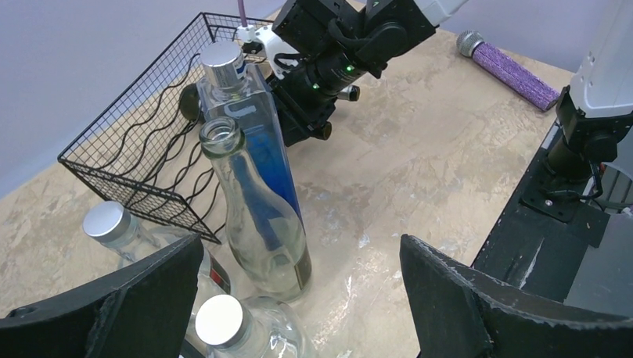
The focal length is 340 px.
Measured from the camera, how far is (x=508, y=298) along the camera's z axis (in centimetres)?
7.7

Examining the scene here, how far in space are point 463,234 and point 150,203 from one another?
0.500 metres

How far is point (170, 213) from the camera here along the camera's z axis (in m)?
0.548

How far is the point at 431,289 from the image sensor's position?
0.108m

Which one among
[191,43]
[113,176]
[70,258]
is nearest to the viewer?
[113,176]

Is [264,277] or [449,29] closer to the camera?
[264,277]

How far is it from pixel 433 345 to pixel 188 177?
0.555 m

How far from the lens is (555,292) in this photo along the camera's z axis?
0.425 meters

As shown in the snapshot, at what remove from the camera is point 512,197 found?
518 mm

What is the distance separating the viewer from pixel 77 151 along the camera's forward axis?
0.653 meters

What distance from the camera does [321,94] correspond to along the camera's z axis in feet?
1.469

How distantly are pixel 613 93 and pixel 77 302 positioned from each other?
0.528 metres

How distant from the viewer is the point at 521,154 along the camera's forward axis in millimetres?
564

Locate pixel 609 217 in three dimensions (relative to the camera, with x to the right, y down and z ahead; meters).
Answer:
(0.423, 0.056, 0.476)

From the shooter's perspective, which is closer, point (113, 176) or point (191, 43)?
point (113, 176)

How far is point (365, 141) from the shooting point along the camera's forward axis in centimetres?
61.0

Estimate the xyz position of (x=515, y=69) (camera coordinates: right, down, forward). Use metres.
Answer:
(0.382, -0.210, 0.641)

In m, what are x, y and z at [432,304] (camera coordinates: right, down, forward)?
(0.037, 0.041, 0.107)

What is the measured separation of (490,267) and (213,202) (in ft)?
1.409

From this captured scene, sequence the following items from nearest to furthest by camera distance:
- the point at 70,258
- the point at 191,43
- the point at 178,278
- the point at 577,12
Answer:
the point at 178,278 → the point at 70,258 → the point at 577,12 → the point at 191,43

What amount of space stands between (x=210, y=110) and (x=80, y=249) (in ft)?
1.349

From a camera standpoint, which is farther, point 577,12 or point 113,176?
point 577,12

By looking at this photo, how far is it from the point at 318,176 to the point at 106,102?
48.0 centimetres
